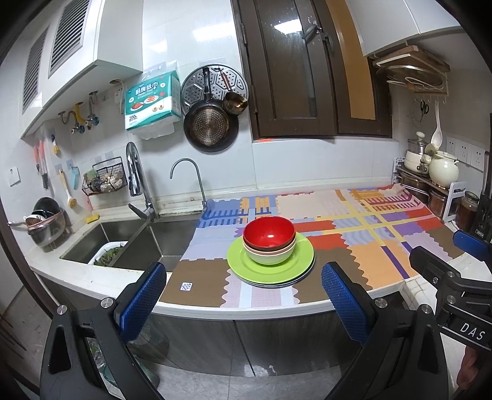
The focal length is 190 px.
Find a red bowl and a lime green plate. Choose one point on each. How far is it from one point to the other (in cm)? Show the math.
Red bowl: at (272, 232), depth ≈ 45.2 cm
Lime green plate: at (246, 268), depth ≈ 41.6 cm
Difference across the image ≈ 10.1 cm
Depth difference = 45.2 − 41.6 = 3.6 cm
Distance = √(difference across the image² + depth difference²) = √(10.1² + 3.6²) = 10.7 cm
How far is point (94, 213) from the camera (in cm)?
90.9
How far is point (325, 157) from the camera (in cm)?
72.9
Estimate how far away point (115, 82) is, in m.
0.563
